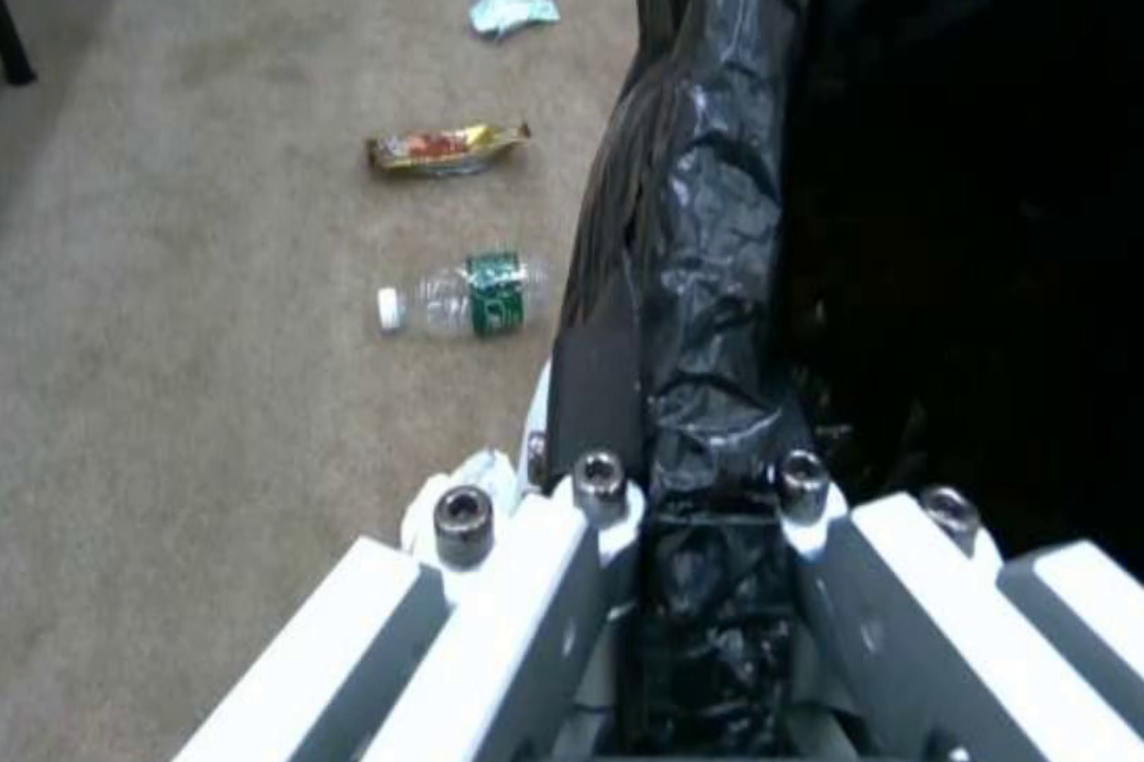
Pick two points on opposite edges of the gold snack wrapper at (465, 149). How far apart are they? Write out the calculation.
True span ≈ 18.8 cm
Endpoints: (370, 161), (524, 142)
Span in pixels = √((524 - 370)² + (161 - 142)²) = 155 px
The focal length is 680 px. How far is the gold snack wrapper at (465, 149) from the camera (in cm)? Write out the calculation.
Depth = focal length · true span / span in pixels = 680 · 18.8 / 155 = 82.5 cm
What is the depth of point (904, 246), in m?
0.233
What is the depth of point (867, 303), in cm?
24.2
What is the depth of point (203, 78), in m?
0.842
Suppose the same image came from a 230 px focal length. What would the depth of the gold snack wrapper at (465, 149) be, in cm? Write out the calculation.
Depth = focal length · true span / span in pixels = 230 · 18.8 / 155 = 27.9 cm
